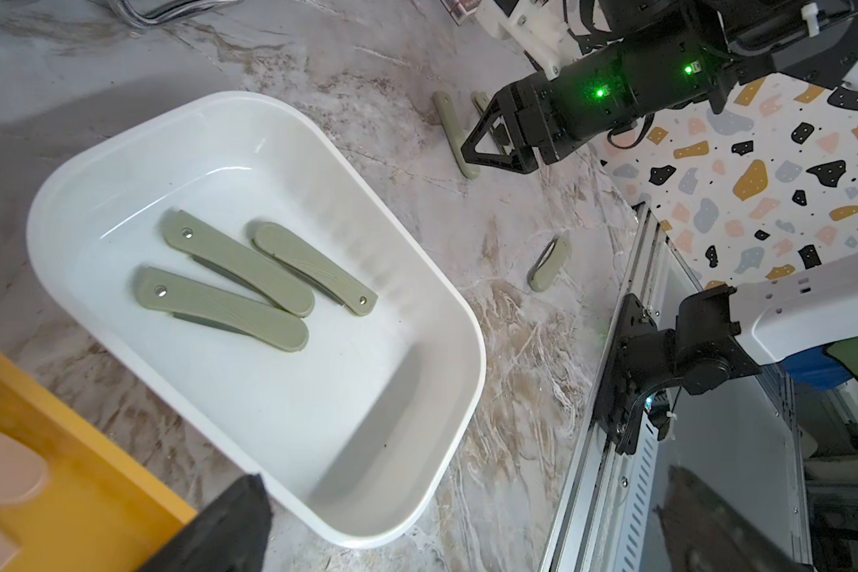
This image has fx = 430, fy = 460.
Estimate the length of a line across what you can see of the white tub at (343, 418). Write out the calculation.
Actual size ≈ 24.3 cm
Edges: (106, 140), (450, 457)
Apparent size = √((450 − 106)² + (457 − 140)²) = 468 px
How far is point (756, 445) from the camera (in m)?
0.729
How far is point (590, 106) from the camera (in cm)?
32.2
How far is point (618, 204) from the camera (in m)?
0.678
